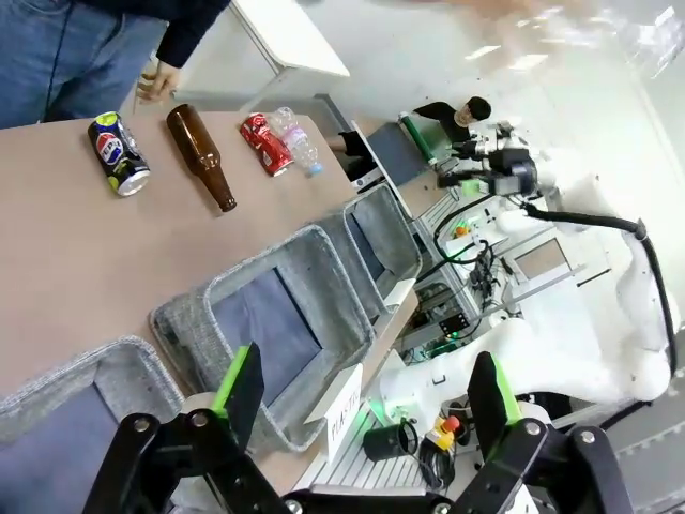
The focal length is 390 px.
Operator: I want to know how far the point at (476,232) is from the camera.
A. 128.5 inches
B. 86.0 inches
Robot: B. 86.0 inches
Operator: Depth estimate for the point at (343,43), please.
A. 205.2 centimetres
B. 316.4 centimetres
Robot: B. 316.4 centimetres
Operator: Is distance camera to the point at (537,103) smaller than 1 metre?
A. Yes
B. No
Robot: B. No
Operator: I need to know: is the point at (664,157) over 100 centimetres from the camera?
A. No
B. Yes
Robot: B. Yes
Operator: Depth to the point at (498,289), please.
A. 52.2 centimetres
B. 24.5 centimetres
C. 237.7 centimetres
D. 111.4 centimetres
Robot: C. 237.7 centimetres
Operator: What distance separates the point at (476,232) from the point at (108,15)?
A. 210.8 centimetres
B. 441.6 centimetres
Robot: A. 210.8 centimetres
